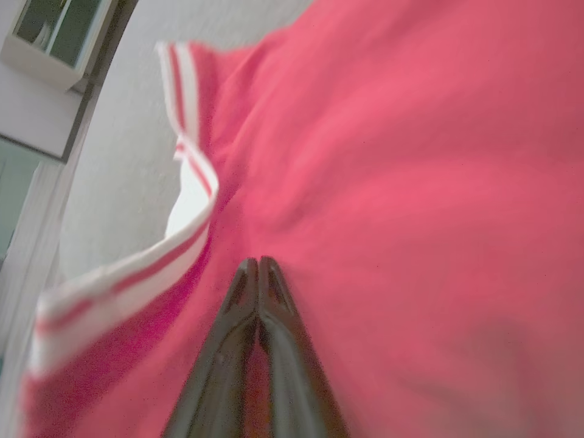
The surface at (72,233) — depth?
0.337 meters.
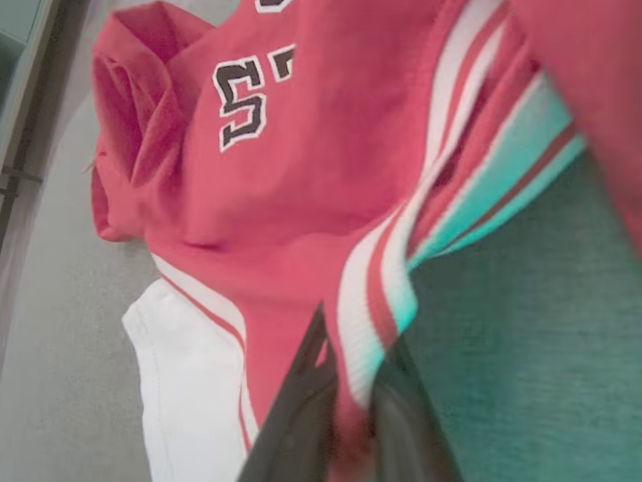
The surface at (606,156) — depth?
0.087 meters.
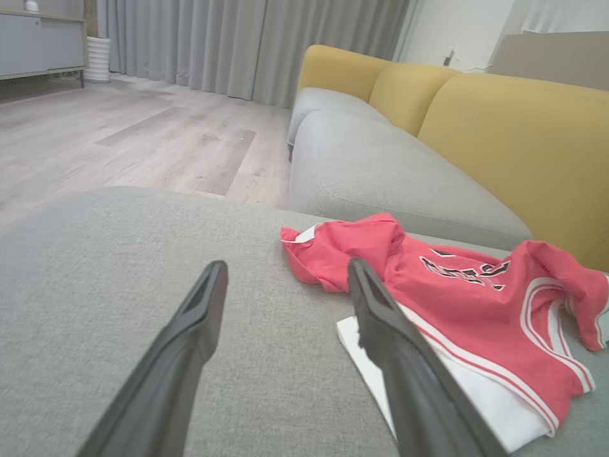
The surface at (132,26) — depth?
3.232 meters.
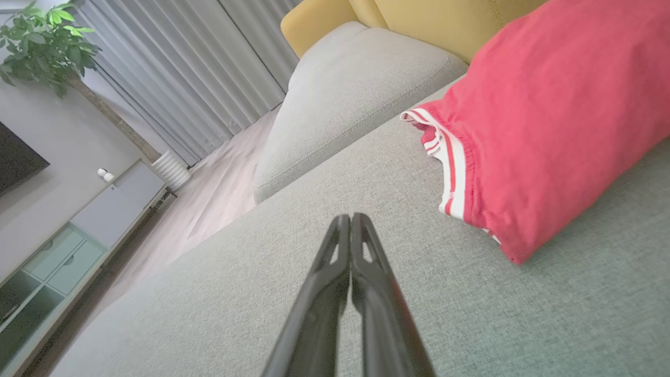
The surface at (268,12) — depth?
3.431 meters.
